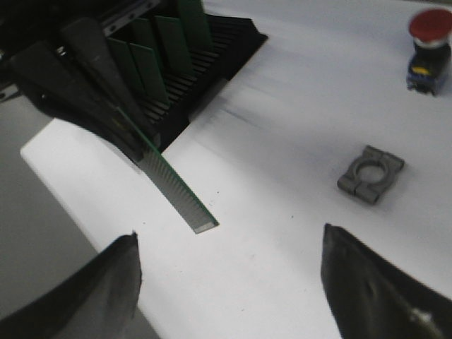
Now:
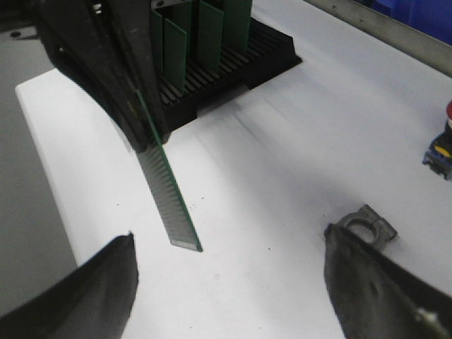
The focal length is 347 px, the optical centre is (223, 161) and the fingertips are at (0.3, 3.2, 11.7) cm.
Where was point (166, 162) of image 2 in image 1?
[166, 164]
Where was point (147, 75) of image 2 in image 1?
[121, 91]
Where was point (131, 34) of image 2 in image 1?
[96, 62]
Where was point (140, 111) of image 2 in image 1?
[125, 124]
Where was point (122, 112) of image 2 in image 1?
[111, 130]
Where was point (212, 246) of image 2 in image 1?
[240, 231]
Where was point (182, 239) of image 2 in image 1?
[201, 223]
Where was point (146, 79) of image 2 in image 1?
[121, 95]
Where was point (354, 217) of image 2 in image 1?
[361, 161]
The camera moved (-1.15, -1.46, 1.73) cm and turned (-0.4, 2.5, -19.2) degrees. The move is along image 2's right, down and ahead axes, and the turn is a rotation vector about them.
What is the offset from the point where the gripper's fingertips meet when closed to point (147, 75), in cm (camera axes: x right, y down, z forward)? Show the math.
Match in image 1: (121, 91)
Lens distortion: small
Without the rotation = (121, 91) rotated by (0.4, -2.5, 19.2) degrees = (134, 55)
Parallax in y = 55 − 75 = -20 px
Pixels from centre = 55 − 161 = -106 px
Depth = (focal length × move down − pixels from centre × move ahead) / parallax = (347 × (-1.46) − (-106) × 1.73) / (-20) = (-506.62 − (-183.38)) / (-20) = -323.24 / (-20) = 16.2 cm
Right of the camera = (x − centre x) × depth / focal length = (147 − 223) × 16.2 / 347 = -3.5 cm
Down from the camera = (y − centre y) × depth / focal length = (75 − 161) × 16.2 / 347 = -4.0 cm
From the fingertips = (right, down, depth) − fingertips = (-3.5, -4.0, 16.2) − (0.3, 3.2, 11.7) = (-3.8, -7.2, 4.5) cm
Between the fingers? no
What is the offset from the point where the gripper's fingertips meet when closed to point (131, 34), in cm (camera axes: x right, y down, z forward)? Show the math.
Match in image 1: (96, 62)
Lens distortion: small
Without the rotation = (96, 62) rotated by (0.4, -2.5, 19.2) degrees = (120, 18)
Parallax in y = 18 − 34 = -16 px
Pixels from centre = 18 − 161 = -143 px
Depth = (focal length × move down − pixels from centre × move ahead) / parallax = (347 × (-1.46) − (-143) × 1.73) / (-16) = (-506.62 − (-247.39)) / (-16) = -259.23 / (-16) = 16.2 cm
Right of the camera = (x − centre x) × depth / focal length = (131 − 223) × 16.2 / 347 = -4.3 cm
Down from the camera = (y − centre y) × depth / focal length = (34 − 161) × 16.2 / 347 = -5.9 cm
From the fingertips = (right, down, depth) − fingertips = (-4.3, -5.9, 16.2) − (0.3, 3.2, 11.7) = (-4.6, -9.1, 4.5) cm
Between the fingers? no
